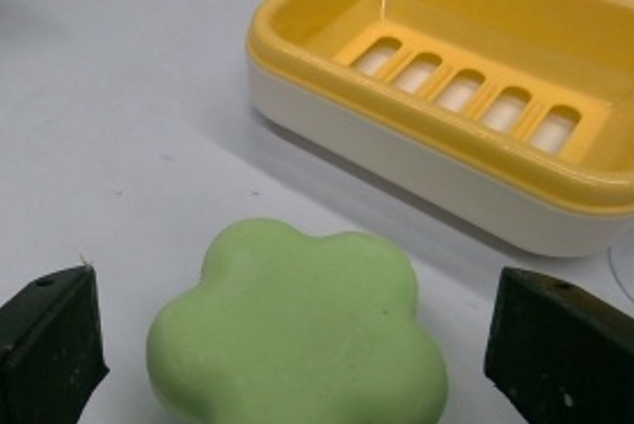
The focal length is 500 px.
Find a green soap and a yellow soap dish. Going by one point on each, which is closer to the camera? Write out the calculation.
Green soap: pixel (296, 360), depth ≈ 9.9 cm
Yellow soap dish: pixel (520, 106), depth ≈ 17.7 cm
Compare the depths: 9.9 < 17.7
Answer: green soap
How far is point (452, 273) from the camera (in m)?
0.149
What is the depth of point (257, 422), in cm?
9.4
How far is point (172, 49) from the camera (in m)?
0.215
